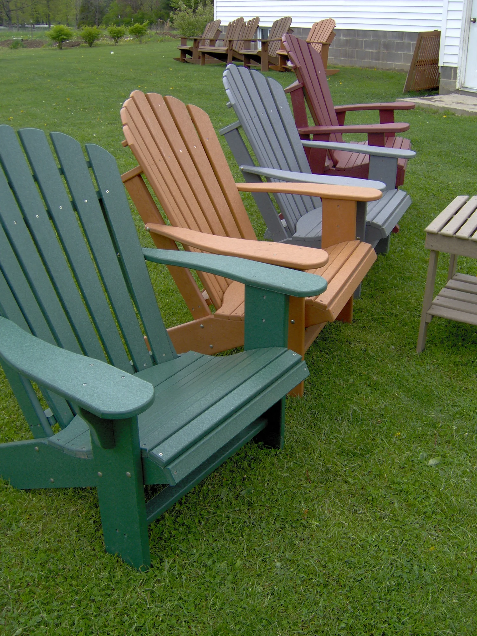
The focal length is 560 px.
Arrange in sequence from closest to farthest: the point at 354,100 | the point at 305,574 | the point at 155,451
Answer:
the point at 155,451, the point at 305,574, the point at 354,100

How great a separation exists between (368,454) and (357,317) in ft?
3.82

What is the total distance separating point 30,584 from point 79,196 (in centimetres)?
131

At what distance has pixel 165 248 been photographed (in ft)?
8.26

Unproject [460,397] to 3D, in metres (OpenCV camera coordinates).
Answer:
(1.00, 0.36, 2.54)

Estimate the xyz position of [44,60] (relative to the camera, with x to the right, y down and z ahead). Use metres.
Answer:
(-5.18, -6.89, 14.99)

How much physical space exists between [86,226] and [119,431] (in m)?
0.94

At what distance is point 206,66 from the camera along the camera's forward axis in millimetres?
13367

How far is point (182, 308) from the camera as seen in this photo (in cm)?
327

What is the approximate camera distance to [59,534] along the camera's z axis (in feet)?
6.07

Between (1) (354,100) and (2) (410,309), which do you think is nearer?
(2) (410,309)

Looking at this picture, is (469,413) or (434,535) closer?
(434,535)

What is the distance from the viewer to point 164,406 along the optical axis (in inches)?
71.1

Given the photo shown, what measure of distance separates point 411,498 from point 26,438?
150cm

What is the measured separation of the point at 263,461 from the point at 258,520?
0.28m

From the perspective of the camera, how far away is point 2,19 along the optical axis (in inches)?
1732

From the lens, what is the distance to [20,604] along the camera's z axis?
162cm

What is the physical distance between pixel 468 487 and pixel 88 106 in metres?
8.09

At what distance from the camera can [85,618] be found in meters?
1.60

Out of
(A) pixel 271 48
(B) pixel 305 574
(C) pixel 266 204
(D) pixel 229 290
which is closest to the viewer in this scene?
(B) pixel 305 574

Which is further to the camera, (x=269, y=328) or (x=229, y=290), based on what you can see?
(x=229, y=290)

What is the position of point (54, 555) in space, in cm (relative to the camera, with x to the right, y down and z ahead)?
(-58, 75, 178)

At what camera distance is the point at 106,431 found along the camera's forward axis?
1.43 m
